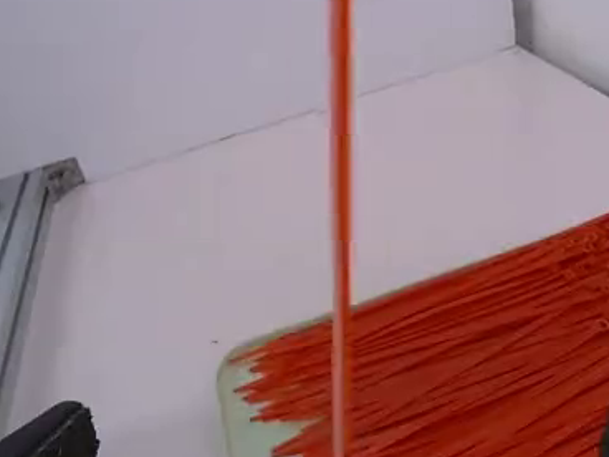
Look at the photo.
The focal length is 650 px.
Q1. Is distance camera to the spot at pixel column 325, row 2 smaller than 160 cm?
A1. Yes

